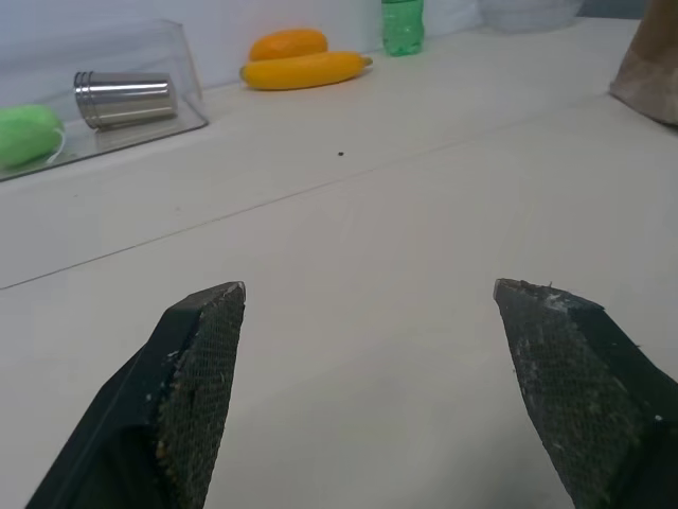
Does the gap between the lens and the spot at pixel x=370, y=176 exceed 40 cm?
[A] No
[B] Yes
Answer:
A
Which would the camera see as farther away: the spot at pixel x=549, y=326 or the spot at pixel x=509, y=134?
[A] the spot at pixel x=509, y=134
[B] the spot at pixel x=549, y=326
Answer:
A
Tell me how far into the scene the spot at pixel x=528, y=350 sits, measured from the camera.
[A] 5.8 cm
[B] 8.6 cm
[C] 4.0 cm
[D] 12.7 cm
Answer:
B
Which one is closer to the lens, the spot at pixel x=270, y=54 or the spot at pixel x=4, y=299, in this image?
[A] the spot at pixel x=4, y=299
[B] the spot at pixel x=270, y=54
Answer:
A
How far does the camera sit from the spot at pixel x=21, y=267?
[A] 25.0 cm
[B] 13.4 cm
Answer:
A
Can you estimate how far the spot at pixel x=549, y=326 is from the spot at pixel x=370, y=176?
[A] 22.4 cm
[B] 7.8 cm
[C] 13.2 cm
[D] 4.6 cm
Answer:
A
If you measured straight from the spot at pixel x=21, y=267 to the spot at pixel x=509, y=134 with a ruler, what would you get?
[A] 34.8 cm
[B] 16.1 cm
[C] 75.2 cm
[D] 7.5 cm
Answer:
A
